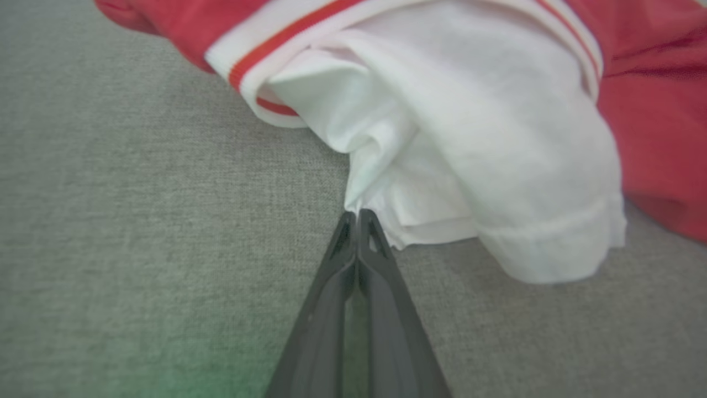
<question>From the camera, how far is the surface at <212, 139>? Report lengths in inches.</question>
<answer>4.4 inches</answer>
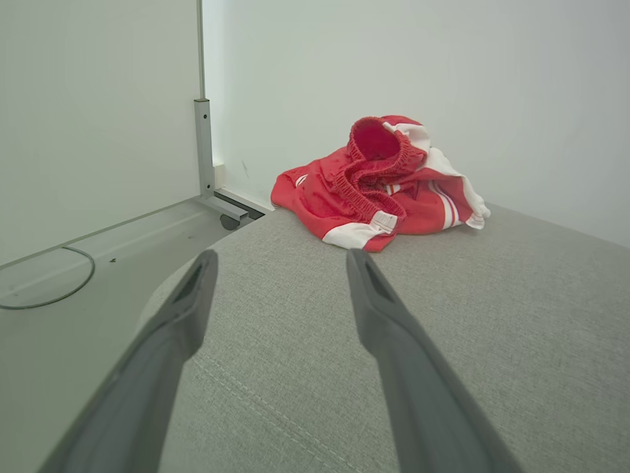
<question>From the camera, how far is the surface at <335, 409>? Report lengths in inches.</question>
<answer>8.8 inches</answer>
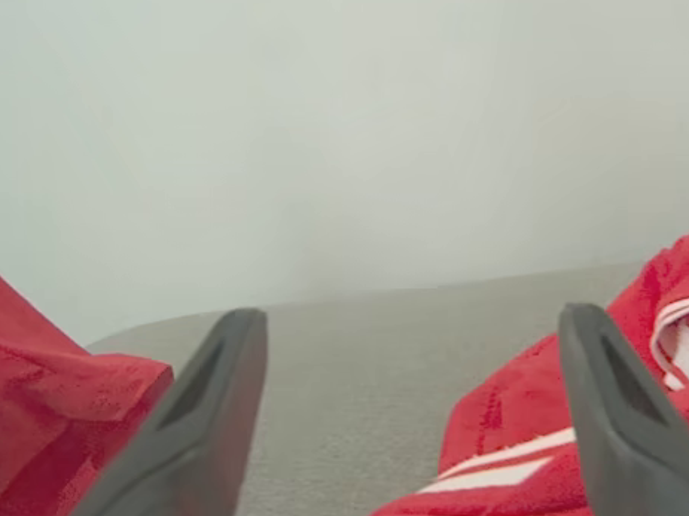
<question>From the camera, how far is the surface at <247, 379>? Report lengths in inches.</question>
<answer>4.0 inches</answer>
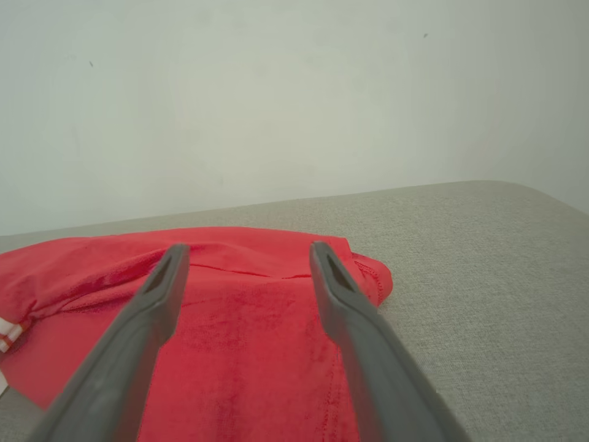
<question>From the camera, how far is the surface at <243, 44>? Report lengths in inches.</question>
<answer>21.0 inches</answer>
